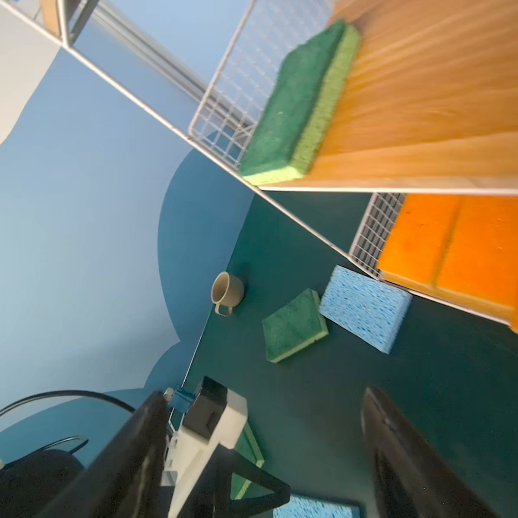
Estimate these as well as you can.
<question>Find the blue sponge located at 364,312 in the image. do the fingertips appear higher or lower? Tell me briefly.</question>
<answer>The fingertips are lower in the image.</answer>
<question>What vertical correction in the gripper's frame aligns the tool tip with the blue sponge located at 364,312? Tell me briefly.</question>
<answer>Go 164 mm down.</answer>
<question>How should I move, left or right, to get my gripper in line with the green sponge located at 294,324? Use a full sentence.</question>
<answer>The green sponge located at 294,324 lies to the gripper's right.</answer>
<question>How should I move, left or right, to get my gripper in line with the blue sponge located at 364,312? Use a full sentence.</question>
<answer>The blue sponge located at 364,312 lies to the gripper's right.</answer>
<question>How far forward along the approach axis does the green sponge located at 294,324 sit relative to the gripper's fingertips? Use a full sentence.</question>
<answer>In the pointing direction, the distance still to close between the jaws and the green sponge located at 294,324 is 307 mm.</answer>
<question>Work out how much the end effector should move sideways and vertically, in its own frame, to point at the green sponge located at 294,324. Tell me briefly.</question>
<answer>Shift 59 mm right and 231 mm down.</answer>
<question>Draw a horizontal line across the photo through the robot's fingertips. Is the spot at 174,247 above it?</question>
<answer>Yes.</answer>
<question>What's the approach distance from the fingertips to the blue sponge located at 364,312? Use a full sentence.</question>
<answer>The fingertips would come level with the blue sponge located at 364,312 after a forward move of 253 mm.</answer>
